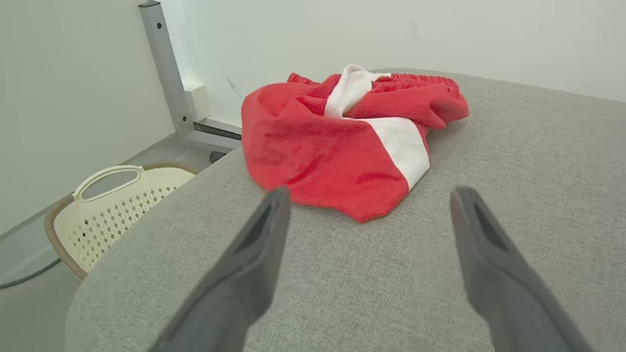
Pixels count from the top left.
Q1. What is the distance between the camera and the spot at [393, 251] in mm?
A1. 255

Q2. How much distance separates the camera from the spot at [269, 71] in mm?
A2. 903

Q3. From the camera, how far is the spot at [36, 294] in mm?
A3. 820

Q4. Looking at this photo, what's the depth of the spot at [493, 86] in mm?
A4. 470

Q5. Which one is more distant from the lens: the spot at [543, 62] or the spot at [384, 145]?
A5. spot at [543, 62]

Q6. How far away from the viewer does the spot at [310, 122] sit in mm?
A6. 293

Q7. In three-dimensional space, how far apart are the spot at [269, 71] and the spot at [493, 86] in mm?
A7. 553

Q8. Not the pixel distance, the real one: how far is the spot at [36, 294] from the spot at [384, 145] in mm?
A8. 843

